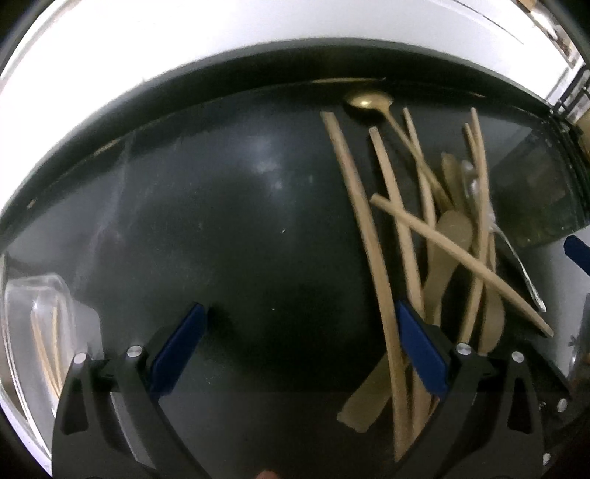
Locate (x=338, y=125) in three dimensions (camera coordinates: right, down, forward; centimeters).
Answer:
(3.2, -8.3, 14.9)

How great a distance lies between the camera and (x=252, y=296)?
0.384ft

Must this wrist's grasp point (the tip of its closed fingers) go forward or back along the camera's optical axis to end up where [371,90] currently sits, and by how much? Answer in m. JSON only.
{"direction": "forward", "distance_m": 0.031}

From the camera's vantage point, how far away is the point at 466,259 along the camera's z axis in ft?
0.325

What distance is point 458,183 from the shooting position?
12.6 centimetres

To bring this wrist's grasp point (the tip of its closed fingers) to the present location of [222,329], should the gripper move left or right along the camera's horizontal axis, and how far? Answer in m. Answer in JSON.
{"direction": "left", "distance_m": 0.040}

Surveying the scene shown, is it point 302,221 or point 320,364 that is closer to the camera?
point 320,364

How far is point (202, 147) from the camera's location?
14.7cm

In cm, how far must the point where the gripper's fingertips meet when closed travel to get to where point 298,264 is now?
2.3

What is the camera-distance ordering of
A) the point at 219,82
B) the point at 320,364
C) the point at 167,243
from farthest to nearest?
1. the point at 219,82
2. the point at 167,243
3. the point at 320,364

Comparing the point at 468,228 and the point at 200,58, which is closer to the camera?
the point at 468,228

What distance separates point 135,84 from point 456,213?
27.8 centimetres

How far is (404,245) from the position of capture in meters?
0.115

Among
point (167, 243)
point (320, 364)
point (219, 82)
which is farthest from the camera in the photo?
point (219, 82)

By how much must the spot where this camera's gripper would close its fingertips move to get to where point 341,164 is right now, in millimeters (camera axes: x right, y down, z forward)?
(30, -83, 8)

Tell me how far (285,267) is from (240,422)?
0.323 ft

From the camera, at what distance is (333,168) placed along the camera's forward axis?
0.138 meters

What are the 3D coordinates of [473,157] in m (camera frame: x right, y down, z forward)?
(0.155, -0.070, 0.141)

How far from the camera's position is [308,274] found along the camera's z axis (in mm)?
120

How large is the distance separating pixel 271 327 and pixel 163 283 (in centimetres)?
7.1

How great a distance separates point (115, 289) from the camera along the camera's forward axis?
11.8 cm

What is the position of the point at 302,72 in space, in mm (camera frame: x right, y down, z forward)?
(6, -144, 157)

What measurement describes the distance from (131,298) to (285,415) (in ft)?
0.393

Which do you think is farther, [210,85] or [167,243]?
[210,85]

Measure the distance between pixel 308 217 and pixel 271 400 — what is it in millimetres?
108

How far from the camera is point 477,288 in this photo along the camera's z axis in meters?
0.103

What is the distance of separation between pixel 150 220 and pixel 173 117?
0.101m
